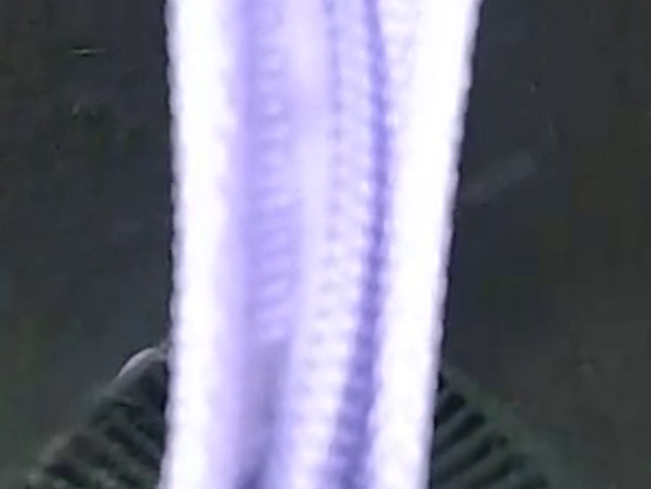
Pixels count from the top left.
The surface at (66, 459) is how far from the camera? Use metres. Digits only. 0.10
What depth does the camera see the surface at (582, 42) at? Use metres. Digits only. 0.26
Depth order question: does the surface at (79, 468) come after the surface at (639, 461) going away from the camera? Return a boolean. False
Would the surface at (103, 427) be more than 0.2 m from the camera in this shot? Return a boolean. False
